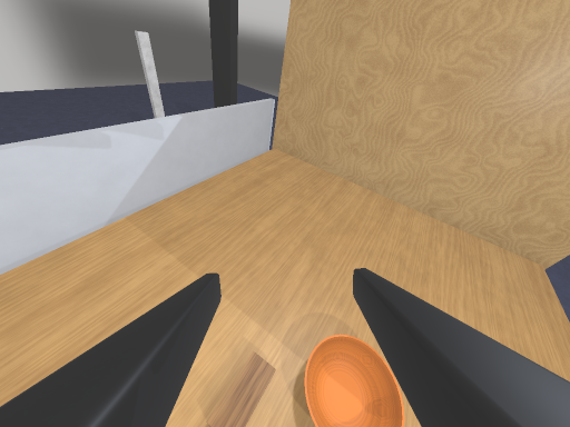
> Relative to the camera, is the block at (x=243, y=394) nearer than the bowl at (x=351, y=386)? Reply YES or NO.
YES
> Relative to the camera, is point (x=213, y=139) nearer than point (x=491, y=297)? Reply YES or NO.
NO
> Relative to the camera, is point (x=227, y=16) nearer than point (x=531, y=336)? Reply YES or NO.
NO
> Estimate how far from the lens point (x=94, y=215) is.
Approximately 50.1 centimetres
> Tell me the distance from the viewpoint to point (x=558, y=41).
Approximately 44.4 centimetres
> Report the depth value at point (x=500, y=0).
Approximately 45.8 centimetres
